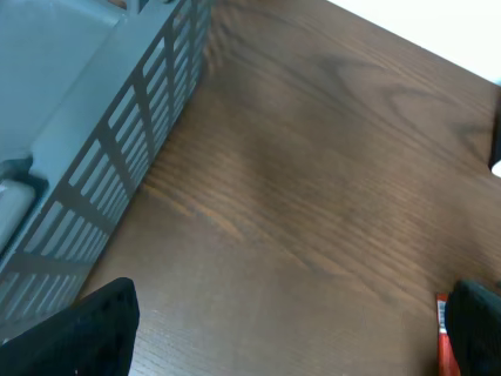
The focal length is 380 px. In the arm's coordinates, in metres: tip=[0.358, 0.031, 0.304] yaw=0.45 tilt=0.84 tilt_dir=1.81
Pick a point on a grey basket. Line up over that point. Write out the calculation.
Grey basket: at (58, 59)
Spot straight below the gripper: (216, 304)
Offset right in the image ~ -0.193 m
Offset up in the image ~ 0.250 m
Image right, in the arm's axes = (cos(yaw), sin(yaw)) = (cos(0.45), sin(0.45)) = (0.900, 0.435)
Image up, in the arm's axes = (-sin(yaw), cos(yaw)) = (-0.435, 0.900)
Move = offset right * image right + offset up * image up = -0.193 * (0.900, 0.435) + 0.250 * (-0.435, 0.900) = (-0.282, 0.141) m
Goal = tip + move = (0.358, 0.031) + (-0.282, 0.141) = (0.076, 0.172) m
Distance to move = sqrt((-0.282)**2 + 0.141**2) = 0.315 m
Lined up to begin with (within 0.02 m)? 0.315 >= 0.02, so no
